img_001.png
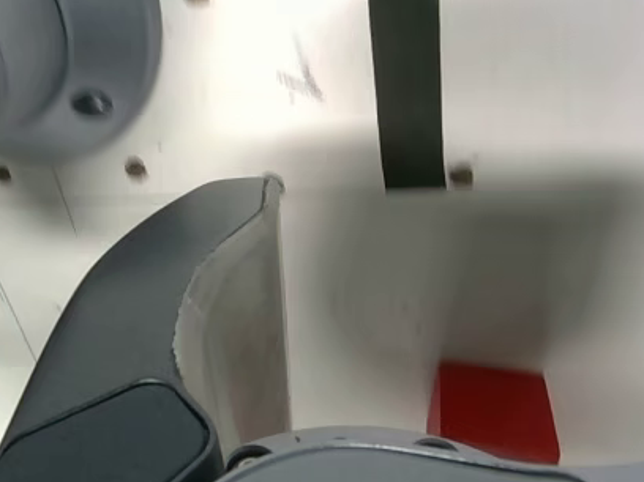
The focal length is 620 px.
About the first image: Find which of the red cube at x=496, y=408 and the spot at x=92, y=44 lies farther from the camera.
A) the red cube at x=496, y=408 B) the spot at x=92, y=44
A
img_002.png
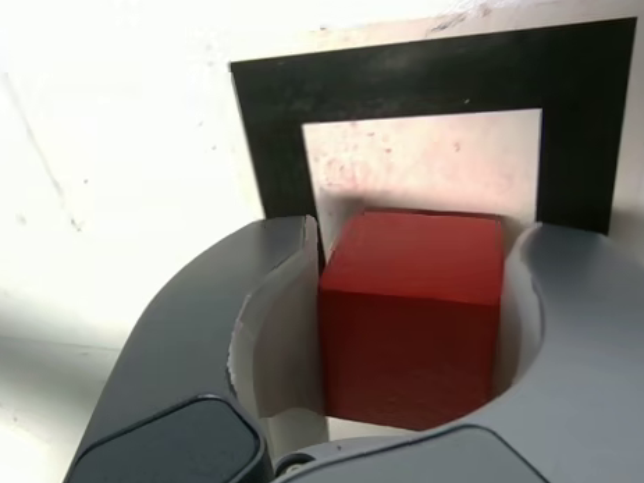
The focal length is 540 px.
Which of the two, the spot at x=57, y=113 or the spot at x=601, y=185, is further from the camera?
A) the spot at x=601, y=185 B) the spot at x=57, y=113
B
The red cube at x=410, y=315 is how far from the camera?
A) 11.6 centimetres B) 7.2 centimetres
A
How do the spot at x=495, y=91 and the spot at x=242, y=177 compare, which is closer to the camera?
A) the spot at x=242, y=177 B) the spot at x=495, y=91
B
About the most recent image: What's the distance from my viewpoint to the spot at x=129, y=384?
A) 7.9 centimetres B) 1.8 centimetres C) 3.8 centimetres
A
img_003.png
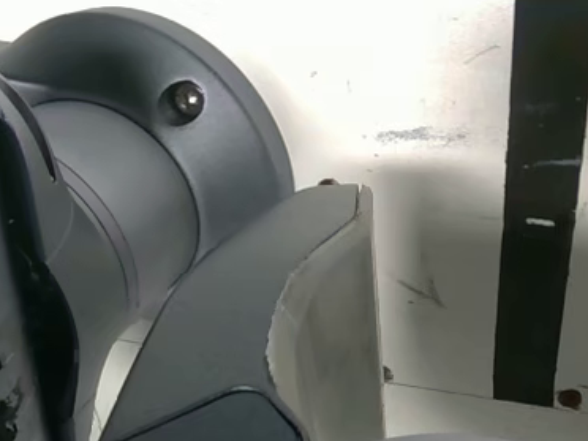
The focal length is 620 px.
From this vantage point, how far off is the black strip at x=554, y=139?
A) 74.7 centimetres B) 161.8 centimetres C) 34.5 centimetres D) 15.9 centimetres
D
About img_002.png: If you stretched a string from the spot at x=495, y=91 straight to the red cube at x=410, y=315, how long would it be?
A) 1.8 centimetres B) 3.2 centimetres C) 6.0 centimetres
C
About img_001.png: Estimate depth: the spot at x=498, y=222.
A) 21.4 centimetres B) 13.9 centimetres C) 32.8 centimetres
A
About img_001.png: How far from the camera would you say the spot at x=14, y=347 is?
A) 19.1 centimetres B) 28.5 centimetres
B
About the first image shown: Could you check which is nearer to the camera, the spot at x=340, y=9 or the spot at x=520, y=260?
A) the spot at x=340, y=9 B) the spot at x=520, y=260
A
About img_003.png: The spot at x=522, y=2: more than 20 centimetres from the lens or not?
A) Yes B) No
B
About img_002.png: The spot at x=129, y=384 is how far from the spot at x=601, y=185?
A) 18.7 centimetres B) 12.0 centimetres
B
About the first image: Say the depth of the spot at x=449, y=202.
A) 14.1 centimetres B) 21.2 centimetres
B
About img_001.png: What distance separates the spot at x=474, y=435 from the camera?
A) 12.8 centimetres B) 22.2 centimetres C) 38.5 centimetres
B
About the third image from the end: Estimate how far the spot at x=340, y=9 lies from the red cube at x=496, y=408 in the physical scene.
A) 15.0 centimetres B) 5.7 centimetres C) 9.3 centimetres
A
